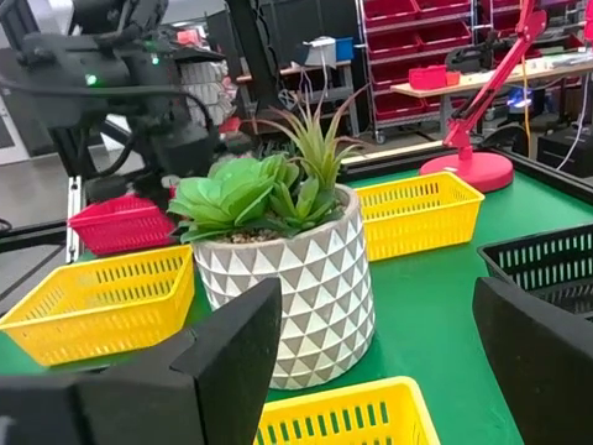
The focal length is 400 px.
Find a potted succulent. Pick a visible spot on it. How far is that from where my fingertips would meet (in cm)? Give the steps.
Where the fingertips would meet: pixel (377, 292), depth ≈ 10.9 cm
Potted succulent: pixel (272, 215), depth ≈ 28.3 cm
Ahead = object depth - fingertip depth = 28.3 - 10.9 = 17.4 cm
Right of the fingertips ≈ -5.8 cm
Down from the fingertips ≈ -2.5 cm
Straight-line distance = √(ahead² + right² + down²) = √(17.4² + (-5.8)² + (-2.5)²) = 18.5 cm
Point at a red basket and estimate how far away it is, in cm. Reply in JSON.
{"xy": [121, 224], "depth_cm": 60.0}
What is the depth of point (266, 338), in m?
0.089
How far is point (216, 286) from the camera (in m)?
0.281
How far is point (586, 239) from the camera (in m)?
0.362
